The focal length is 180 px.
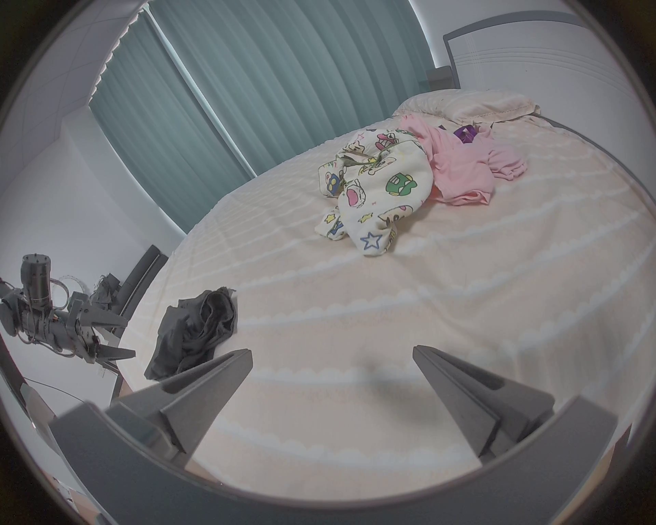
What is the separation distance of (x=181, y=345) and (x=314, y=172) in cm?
64.1

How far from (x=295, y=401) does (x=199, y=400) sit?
14.3 cm

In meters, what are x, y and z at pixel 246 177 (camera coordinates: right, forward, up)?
(-0.820, 1.601, 0.863)

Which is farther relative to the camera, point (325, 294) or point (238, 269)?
point (238, 269)

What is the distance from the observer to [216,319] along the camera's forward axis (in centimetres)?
27.0

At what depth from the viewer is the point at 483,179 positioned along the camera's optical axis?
193 mm

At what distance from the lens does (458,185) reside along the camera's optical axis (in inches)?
8.38

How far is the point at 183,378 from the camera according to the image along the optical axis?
0.158 ft

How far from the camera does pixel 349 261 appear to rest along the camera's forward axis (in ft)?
0.81

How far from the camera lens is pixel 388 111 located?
110.4cm

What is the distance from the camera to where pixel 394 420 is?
11.0cm

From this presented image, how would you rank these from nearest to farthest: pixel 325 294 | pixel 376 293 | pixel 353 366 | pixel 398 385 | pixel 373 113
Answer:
pixel 398 385
pixel 353 366
pixel 376 293
pixel 325 294
pixel 373 113

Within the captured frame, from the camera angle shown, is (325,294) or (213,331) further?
(213,331)

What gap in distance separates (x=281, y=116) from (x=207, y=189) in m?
1.19

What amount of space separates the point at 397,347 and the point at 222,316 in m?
0.28

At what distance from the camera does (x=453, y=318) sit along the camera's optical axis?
14.2cm

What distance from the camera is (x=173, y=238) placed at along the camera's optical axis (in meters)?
1.98

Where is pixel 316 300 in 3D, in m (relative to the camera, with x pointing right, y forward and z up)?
(-0.015, 0.231, -0.051)

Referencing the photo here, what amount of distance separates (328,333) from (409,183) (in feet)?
0.80

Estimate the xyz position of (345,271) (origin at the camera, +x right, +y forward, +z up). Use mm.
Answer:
(24, 239, -13)

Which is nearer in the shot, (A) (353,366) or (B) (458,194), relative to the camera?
(A) (353,366)

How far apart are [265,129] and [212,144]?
589 millimetres

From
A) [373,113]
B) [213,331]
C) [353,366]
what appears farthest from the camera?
[373,113]
